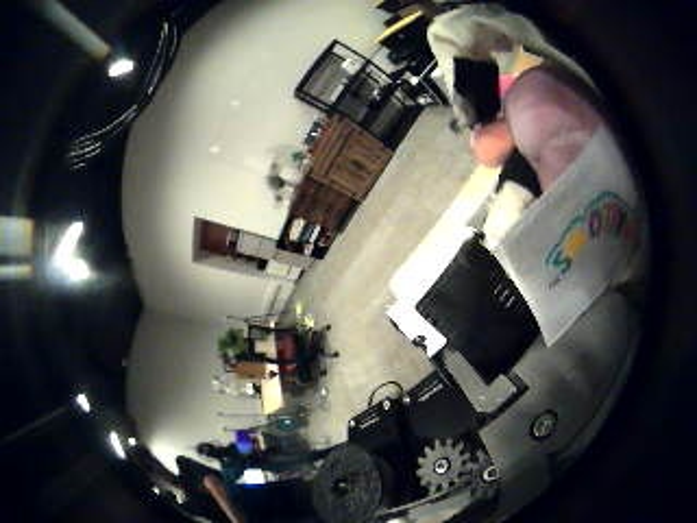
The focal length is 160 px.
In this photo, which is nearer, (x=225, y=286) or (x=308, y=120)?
(x=308, y=120)

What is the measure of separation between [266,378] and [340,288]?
5.958 feet

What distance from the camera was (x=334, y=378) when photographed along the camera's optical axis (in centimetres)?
171.2

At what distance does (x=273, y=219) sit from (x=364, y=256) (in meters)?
1.478

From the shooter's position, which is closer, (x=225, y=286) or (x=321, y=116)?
(x=321, y=116)

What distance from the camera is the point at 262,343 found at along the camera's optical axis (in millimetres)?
2248

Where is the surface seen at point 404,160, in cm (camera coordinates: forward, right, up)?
(167.6, 66.1, 112.5)

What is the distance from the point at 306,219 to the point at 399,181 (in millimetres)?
1275

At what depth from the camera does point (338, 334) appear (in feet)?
6.189

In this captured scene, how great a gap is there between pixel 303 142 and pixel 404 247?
1634 millimetres

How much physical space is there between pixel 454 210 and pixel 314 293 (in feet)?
8.483

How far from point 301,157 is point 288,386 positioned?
12.652 feet

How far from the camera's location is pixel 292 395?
241.6 cm

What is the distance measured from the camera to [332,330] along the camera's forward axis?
202.4 centimetres

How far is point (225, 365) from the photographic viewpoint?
6.630 feet

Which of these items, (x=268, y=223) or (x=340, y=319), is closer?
(x=340, y=319)

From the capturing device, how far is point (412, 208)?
1424 mm

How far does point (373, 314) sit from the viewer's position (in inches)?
59.52

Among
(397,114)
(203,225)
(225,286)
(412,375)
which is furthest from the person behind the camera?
(225,286)

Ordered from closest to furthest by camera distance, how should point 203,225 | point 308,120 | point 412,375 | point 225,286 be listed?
point 412,375 → point 308,120 → point 203,225 → point 225,286

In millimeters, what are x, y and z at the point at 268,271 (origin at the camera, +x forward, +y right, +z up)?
(3077, -1545, -279)

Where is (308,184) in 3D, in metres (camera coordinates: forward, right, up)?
(1.897, -0.476, 0.901)

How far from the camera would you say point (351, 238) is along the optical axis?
7.196 ft
